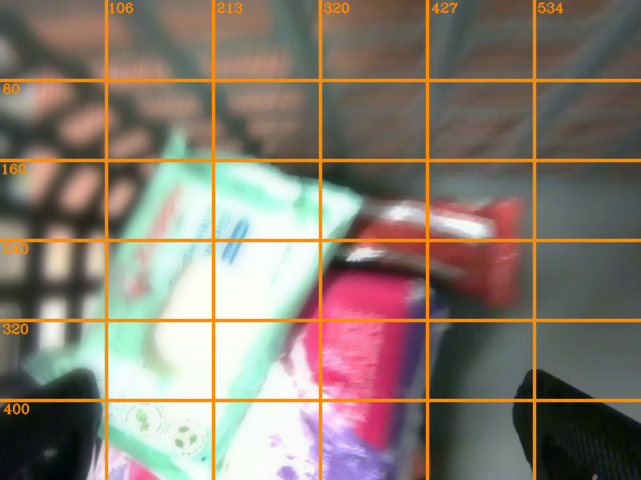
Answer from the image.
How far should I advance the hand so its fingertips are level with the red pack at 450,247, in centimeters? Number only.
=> 11.6
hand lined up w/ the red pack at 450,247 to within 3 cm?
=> No.
